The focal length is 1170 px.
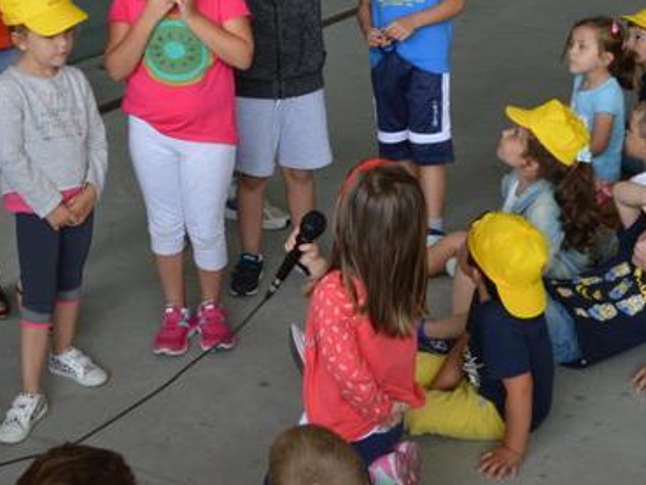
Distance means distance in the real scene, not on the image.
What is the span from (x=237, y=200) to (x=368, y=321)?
169 centimetres

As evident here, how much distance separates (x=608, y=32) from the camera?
176 inches

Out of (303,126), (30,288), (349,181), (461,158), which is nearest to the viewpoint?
(349,181)

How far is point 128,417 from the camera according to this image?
130 inches

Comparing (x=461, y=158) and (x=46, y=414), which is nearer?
(x=46, y=414)

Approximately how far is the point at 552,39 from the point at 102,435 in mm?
4914

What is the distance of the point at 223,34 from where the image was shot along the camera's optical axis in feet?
10.9

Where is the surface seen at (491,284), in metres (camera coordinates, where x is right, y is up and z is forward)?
(0.42, -0.11, 3.08)

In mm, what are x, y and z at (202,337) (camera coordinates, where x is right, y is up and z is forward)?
(-379, -296, 3672)

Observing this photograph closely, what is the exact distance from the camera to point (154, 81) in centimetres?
342

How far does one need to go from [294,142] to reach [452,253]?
2.05 ft

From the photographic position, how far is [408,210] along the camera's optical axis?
263cm

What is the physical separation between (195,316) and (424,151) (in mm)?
1060

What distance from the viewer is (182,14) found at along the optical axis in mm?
3273

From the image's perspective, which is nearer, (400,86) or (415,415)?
(415,415)

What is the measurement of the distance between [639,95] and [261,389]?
7.89 feet

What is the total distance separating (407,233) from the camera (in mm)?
2635

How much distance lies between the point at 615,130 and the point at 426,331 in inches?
57.9

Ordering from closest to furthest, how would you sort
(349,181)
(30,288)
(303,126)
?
(349,181) < (30,288) < (303,126)

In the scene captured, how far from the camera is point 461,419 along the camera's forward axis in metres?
3.17

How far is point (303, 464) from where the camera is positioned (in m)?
2.07

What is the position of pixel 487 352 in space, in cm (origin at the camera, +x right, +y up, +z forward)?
(41, -28, 304)
